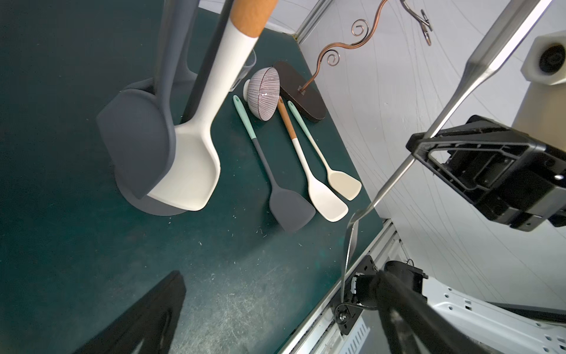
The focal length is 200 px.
Question: how far the striped bowl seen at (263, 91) from gripper fingers
Answer: 40 centimetres

Question: Is the white spatula positioned to the left or right of the gripper in this frame?
Answer: left

Question: How far past the fingertips, in the pointing direction, is the white spatula?
Answer: 13 centimetres

